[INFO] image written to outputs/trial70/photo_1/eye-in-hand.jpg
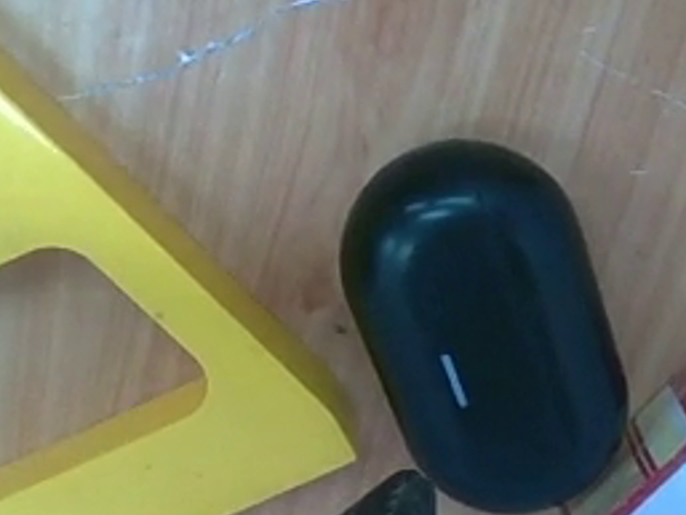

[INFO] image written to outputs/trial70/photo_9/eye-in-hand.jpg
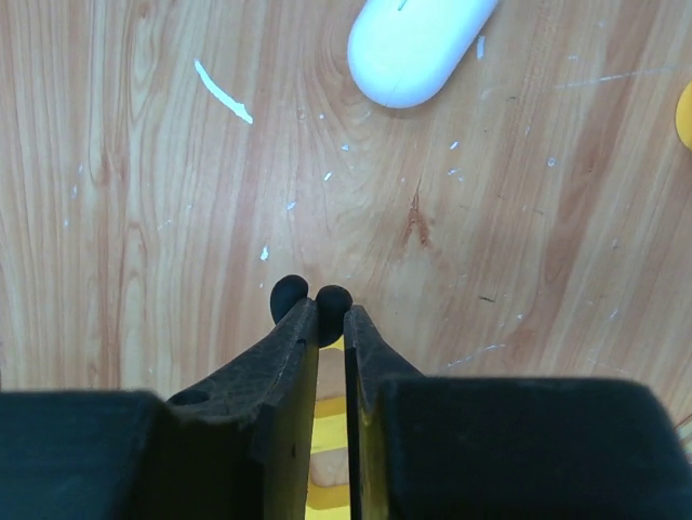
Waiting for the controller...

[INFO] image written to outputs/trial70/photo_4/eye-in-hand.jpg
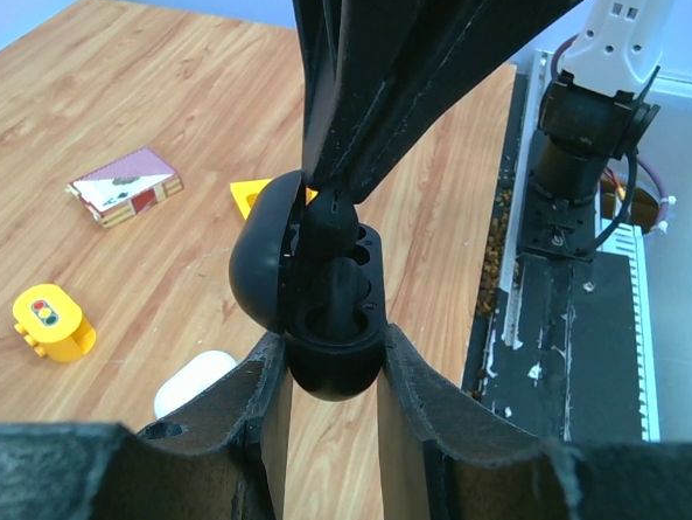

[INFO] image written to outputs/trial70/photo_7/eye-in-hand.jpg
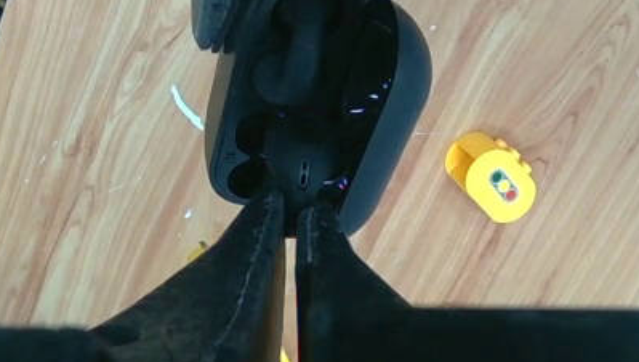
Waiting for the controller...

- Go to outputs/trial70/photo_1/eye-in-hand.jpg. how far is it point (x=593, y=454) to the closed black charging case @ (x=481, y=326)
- approximately 1.2 inches
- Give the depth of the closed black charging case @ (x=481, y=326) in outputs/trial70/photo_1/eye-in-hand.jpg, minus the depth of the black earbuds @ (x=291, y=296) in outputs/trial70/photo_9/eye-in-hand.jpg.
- 0.9 inches
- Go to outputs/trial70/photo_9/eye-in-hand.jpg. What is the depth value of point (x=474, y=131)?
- approximately 7.4 inches
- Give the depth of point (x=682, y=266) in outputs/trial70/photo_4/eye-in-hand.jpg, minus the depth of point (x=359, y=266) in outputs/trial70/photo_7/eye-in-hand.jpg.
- 14.7 inches
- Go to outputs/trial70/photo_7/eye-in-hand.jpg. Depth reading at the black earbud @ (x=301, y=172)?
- approximately 5.7 inches
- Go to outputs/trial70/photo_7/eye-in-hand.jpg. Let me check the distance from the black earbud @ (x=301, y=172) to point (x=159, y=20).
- approximately 10.4 inches
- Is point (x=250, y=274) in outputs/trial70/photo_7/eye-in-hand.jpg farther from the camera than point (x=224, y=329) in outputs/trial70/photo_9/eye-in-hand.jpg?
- no
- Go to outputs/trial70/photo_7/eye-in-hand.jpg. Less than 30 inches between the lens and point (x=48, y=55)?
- yes
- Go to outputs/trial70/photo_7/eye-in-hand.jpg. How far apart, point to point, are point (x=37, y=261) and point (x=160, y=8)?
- approximately 6.9 inches
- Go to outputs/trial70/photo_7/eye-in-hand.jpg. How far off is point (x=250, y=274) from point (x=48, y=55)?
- approximately 12.3 inches
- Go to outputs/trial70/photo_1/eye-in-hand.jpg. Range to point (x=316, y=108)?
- approximately 7.6 inches
